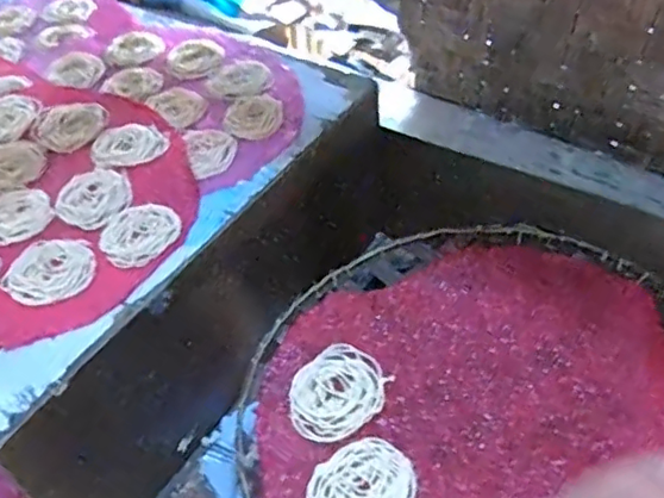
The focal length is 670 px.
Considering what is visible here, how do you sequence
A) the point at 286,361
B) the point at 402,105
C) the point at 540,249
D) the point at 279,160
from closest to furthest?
the point at 286,361 < the point at 540,249 < the point at 279,160 < the point at 402,105

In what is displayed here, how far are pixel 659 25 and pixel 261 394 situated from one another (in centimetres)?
56.8

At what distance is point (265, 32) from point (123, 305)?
0.718 metres

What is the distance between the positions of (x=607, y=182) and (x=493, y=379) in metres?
0.433

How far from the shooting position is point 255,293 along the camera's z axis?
69.1 cm

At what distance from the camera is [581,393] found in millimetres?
504

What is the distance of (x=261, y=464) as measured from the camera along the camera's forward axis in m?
0.476

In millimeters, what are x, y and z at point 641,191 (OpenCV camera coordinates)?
(381, -71, 823)

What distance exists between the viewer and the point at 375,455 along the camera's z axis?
18.62 inches

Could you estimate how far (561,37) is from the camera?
0.807 meters

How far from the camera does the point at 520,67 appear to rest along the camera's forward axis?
0.871 meters

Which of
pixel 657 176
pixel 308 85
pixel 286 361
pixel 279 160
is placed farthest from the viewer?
pixel 657 176

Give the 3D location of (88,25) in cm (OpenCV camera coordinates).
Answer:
(-31.6, -29.0, 87.0)

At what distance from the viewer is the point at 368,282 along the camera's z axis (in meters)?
0.590

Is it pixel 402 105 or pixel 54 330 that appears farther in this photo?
pixel 402 105

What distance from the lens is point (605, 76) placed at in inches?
31.56

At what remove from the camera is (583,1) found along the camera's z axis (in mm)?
753

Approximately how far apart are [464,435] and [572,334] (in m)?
0.132

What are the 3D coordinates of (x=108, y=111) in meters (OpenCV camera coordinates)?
(-0.242, -0.149, 0.726)

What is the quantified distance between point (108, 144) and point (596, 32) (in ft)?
1.823

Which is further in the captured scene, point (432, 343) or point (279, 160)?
point (279, 160)

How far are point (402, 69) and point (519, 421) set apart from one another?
0.675 metres

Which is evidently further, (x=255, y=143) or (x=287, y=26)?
(x=287, y=26)
